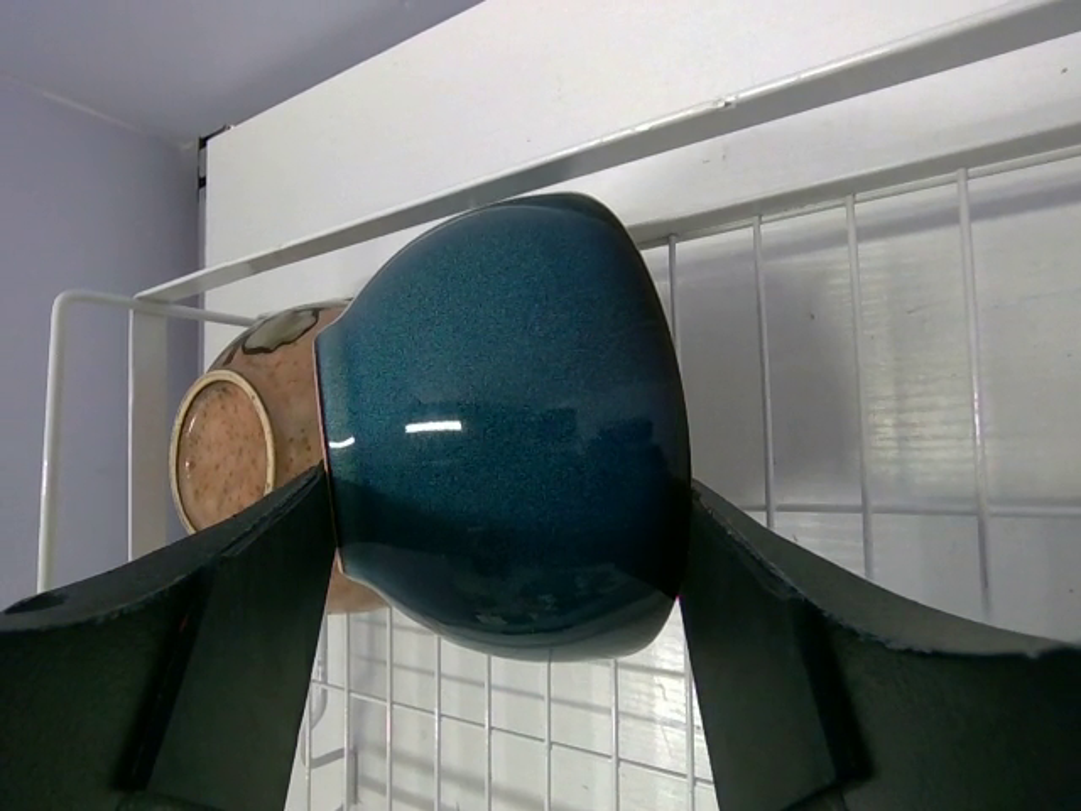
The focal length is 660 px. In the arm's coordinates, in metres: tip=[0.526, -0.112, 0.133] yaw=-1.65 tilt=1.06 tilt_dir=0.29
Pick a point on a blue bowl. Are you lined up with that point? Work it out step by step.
Blue bowl: pixel (500, 392)
Going straight down, the gripper lands at: (511, 488)
Error right in the picture: about 0.014 m
Error up in the picture: about 0.019 m
Picture right, in the arm's axes = (cos(yaw), sin(yaw)) = (cos(-1.65), sin(-1.65)) = (-0.079, -0.997)
Picture up, in the arm's axes = (-sin(yaw), cos(yaw)) = (0.997, -0.079)
Move = error right * picture right + error up * picture up = 0.014 * (-0.079, -0.997) + 0.019 * (0.997, -0.079) = (0.018, -0.015) m
Goal = tip + move = (0.526, -0.112) + (0.018, -0.015) = (0.544, -0.127) m
Length of the move = sqrt(0.018^2 + (-0.015)^2) = 0.023 m
Lined up (within 0.02 m)? 0.023 >= 0.02, so no
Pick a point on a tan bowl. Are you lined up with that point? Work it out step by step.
Tan bowl: pixel (245, 429)
Going straight down, the gripper lands at: (511, 488)
Error right in the picture: about -0.124 m
Error up in the picture: about 0.015 m
Picture right, in the arm's axes = (cos(yaw), sin(yaw)) = (cos(-1.65), sin(-1.65)) = (-0.079, -0.997)
Picture up, in the arm's axes = (-sin(yaw), cos(yaw)) = (0.997, -0.079)
Move = error right * picture right + error up * picture up = -0.124 * (-0.079, -0.997) + 0.015 * (0.997, -0.079) = (0.025, 0.122) m
Goal = tip + move = (0.526, -0.112) + (0.025, 0.122) = (0.551, 0.010) m
Length of the move = sqrt(0.025^2 + 0.122^2) = 0.125 m
Lined up (within 0.02 m)? 0.125 >= 0.02, so no
